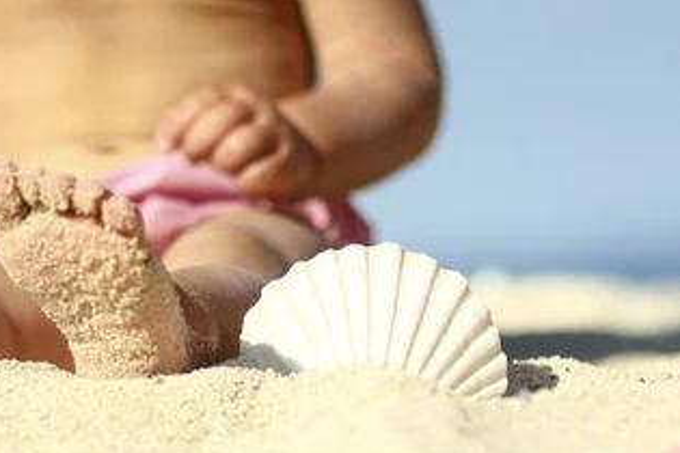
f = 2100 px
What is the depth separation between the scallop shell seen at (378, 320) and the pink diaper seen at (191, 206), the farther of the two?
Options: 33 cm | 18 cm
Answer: 33 cm
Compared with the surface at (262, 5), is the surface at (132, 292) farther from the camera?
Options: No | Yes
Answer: No
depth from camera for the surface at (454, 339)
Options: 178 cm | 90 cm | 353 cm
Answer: 90 cm
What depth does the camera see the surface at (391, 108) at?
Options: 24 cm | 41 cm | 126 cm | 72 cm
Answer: 126 cm
